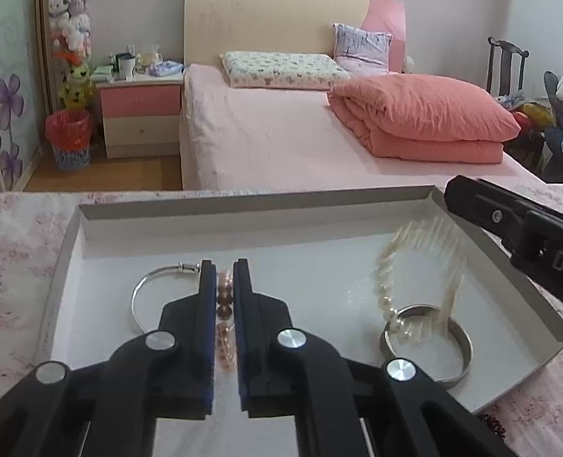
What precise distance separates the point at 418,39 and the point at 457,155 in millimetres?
1550

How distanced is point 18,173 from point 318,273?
1.778 m

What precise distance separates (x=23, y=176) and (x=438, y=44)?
294.7 centimetres

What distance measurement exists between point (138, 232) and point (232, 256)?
7.4 cm

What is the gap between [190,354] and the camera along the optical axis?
8.1 centimetres

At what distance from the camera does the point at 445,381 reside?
0.603 ft

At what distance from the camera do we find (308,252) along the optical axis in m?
0.278

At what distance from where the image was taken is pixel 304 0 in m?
1.810

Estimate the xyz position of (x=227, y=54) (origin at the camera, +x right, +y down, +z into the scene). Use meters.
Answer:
(-0.277, -0.957, 1.770)

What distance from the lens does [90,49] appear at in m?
1.577

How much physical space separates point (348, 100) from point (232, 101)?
501 mm

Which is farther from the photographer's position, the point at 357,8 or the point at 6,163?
the point at 357,8

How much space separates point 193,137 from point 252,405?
1.258 meters

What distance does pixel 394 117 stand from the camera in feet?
3.519

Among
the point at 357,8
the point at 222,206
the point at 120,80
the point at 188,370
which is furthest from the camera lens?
the point at 357,8

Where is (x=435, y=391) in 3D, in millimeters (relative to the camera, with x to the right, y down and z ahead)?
(37, 39, 72)

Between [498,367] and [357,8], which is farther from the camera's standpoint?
[357,8]

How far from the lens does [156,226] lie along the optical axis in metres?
0.257

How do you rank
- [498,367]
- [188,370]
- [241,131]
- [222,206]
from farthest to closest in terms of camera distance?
1. [241,131]
2. [222,206]
3. [498,367]
4. [188,370]

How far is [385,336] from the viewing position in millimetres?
213

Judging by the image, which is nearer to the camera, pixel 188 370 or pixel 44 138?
pixel 188 370

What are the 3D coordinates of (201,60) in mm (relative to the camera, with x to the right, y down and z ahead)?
(-448, -973, 1849)

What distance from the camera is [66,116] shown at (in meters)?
1.598
